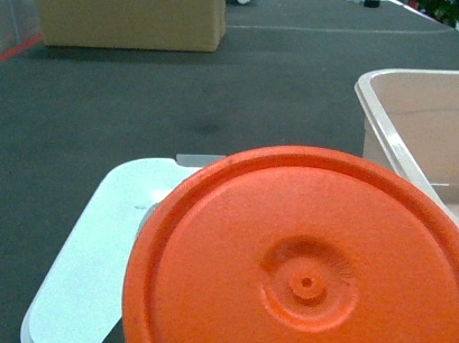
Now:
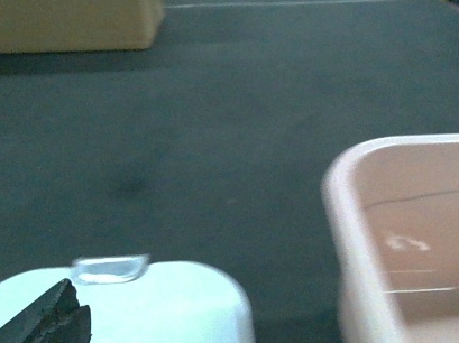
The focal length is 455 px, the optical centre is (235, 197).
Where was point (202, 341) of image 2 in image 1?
hidden
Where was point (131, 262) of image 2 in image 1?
[216, 157]
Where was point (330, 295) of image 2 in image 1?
hidden
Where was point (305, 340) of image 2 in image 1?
hidden
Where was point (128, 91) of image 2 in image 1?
[201, 76]
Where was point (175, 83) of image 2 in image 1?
[237, 74]
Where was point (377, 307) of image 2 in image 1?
[379, 117]
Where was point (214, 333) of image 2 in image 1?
hidden
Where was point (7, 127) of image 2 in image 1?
[110, 90]
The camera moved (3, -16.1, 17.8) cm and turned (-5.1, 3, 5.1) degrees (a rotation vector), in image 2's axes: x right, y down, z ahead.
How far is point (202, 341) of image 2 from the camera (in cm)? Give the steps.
In image 1: hidden, so can't triangulate
Depth ≈ 35.2 cm
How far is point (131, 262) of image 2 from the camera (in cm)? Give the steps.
In image 1: (216, 157)
Lens distortion: small
With the camera's turn undone = (216, 157) rotated by (5.1, -3, -5.1) degrees = (186, 119)
Disparity in y = 119 - 262 = -143 px
Pixels from centre = 119 - 197 = -78 px
Depth = (focal length · move down - pixels from centre · move ahead) / disparity = (455 · (-16.1) - (-78) · 17.8) / (-143) = (-7325.5 - (-1388.4)) / (-143) = -5937.1 / (-143) = 41.5 cm
